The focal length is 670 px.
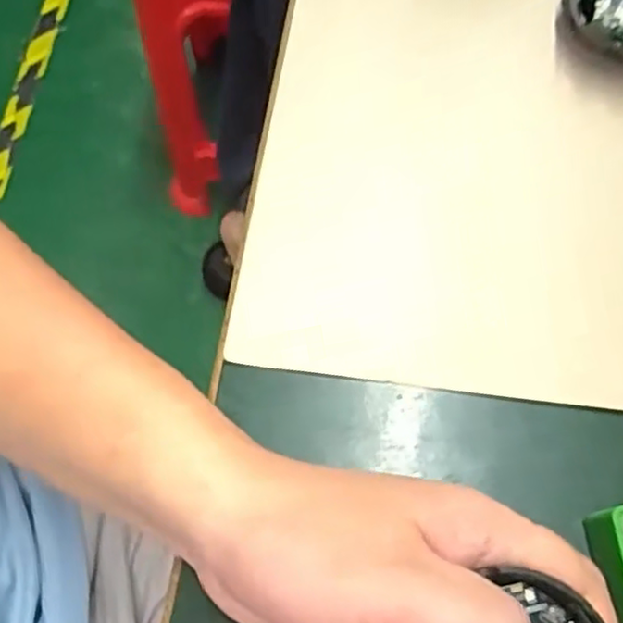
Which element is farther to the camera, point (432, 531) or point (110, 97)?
point (110, 97)

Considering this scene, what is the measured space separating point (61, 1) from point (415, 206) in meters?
1.28

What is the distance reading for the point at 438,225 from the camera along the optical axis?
0.43 metres

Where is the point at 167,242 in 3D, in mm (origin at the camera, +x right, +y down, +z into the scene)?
(-264, -124, 1238)

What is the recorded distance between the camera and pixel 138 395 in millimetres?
235

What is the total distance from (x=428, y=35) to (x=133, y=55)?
3.577 ft

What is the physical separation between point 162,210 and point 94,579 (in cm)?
93.7

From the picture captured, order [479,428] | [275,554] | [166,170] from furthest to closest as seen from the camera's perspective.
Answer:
1. [166,170]
2. [479,428]
3. [275,554]

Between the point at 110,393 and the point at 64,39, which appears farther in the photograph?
the point at 64,39

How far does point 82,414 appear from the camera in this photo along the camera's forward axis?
22.9 cm

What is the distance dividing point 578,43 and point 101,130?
1106mm

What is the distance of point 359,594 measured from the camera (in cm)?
18.5

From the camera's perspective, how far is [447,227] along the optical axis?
42.0 cm

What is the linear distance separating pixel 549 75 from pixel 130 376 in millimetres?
267

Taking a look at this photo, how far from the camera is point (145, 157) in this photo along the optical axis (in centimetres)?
126.8

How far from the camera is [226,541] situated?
0.20 m

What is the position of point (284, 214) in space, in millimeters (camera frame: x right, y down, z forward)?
(-19, -68, 478)

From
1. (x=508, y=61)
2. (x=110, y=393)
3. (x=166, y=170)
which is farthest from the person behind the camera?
(x=166, y=170)

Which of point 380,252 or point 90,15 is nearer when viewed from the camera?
point 380,252

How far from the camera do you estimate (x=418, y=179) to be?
1.418ft

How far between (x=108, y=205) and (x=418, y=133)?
3.201ft

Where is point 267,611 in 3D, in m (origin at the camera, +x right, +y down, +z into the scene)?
(-0.013, 0.091, 0.198)

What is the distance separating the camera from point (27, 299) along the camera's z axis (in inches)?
10.15
